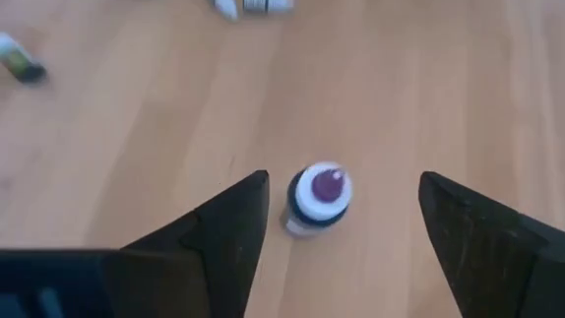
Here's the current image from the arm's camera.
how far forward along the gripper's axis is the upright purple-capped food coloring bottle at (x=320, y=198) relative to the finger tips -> About 0.046 metres.
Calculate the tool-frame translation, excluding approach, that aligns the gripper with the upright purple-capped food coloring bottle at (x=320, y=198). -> Left 0.008 metres, then down 0.028 metres.
